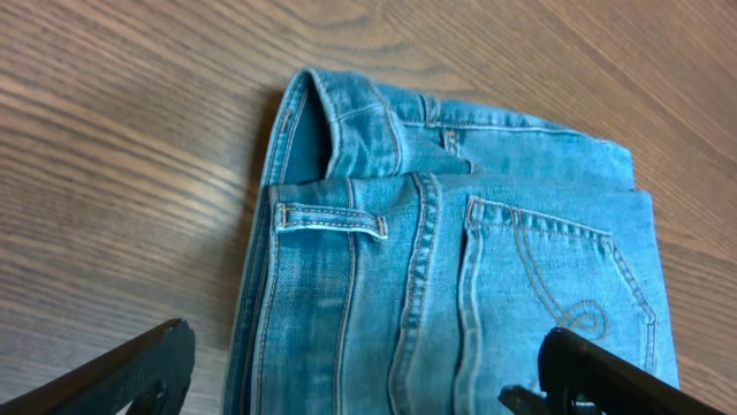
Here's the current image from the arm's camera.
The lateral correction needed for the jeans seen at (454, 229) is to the right.
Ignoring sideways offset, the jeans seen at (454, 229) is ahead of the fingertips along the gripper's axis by 9.9 cm.
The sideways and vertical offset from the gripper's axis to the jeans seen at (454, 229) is 4.4 cm to the right and 2.3 cm down.
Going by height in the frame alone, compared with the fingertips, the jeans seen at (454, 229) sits higher.
